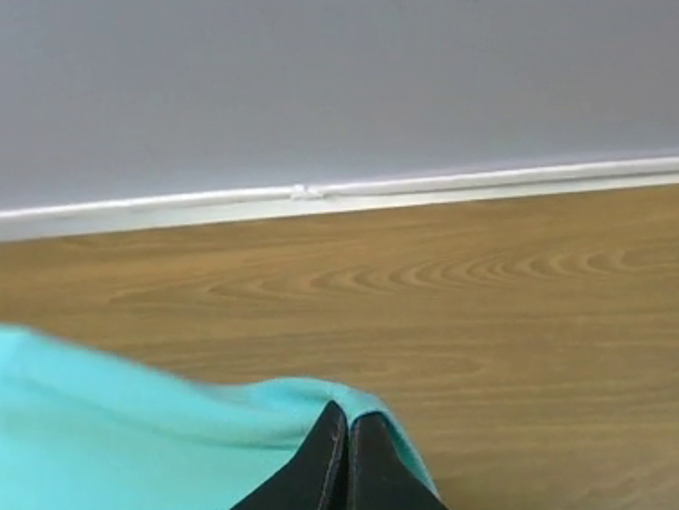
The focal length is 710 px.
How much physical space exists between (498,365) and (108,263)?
1.201 feet

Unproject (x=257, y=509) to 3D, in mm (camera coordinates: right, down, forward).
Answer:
(-11, 33, 89)

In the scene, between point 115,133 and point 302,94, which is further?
point 115,133

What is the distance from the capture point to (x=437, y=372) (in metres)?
0.505

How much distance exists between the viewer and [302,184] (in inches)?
24.59

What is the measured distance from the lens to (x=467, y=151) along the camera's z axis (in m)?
0.560

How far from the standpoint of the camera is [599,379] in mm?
466

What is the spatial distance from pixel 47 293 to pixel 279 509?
62.8 centimetres

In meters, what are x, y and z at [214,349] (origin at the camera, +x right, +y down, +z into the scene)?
(-0.101, 0.077, 0.575)

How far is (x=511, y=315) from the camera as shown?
50.7 centimetres

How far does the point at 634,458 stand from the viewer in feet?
1.428

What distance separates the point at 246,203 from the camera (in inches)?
25.02

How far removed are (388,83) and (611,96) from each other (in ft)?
0.504

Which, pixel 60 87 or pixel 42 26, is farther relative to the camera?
pixel 60 87

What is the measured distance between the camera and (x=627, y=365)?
1.522 ft

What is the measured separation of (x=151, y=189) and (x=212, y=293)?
12.9 centimetres

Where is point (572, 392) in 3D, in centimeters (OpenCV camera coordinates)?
(15.9, 9.4, 46.7)

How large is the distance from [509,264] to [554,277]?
0.114 feet

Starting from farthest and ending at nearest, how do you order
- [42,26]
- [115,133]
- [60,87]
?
[115,133] > [60,87] > [42,26]

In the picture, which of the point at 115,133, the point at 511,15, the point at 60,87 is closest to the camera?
the point at 511,15

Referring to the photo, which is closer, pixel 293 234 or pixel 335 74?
pixel 335 74

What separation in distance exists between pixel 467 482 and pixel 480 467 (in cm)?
1.3

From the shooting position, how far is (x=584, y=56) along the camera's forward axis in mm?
456
